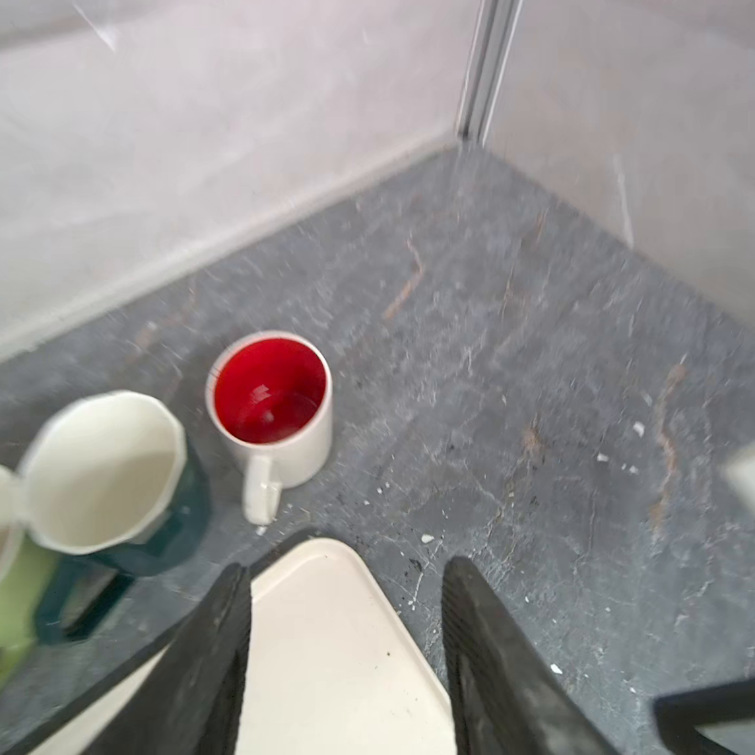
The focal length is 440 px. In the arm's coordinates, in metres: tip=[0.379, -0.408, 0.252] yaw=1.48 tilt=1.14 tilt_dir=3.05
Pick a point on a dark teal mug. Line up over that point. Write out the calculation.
Dark teal mug: at (104, 470)
Going straight down, the gripper lands at: (344, 678)
Error right in the picture ≈ -0.141 m
Error up in the picture ≈ 0.091 m
Picture right, in the arm's axes = (cos(yaw), sin(yaw)) = (cos(1.48), sin(1.48)) = (0.091, 0.996)
Picture up, in the arm's axes = (-sin(yaw), cos(yaw)) = (-0.996, 0.091)
Move = error right × picture right + error up × picture up = -0.141 × (0.091, 0.996) + 0.091 × (-0.996, 0.091) = (-0.103, -0.132) m
Target = tip + move = (0.379, -0.408) + (-0.103, -0.132) = (0.276, -0.540) m
Length of the move = √((-0.103)² + (-0.132)²) = 0.167 m
Already lined up (within 0.02 m)? 0.167 ≥ 0.02, so no
